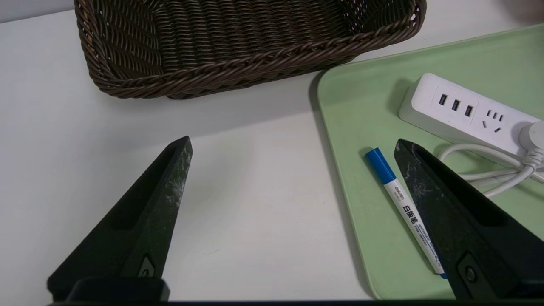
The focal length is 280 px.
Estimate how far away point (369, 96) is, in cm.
32.3
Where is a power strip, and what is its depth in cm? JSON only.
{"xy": [444, 109], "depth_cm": 28.5}
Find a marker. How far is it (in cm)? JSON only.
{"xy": [375, 157], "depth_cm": 29.2}
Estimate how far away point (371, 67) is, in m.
0.330
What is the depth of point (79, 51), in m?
0.350
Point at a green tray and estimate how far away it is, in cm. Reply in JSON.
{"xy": [494, 63], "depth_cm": 33.0}
